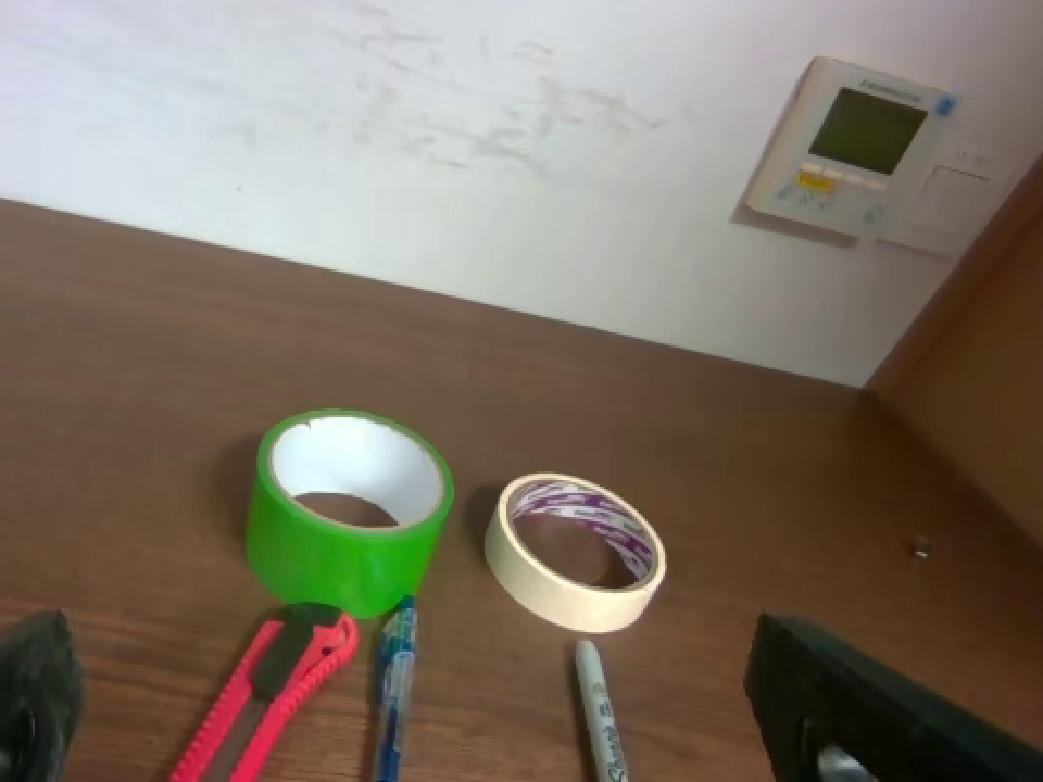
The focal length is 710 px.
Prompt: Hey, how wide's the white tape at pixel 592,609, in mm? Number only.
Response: 85

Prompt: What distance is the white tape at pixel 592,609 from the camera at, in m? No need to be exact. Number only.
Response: 0.33

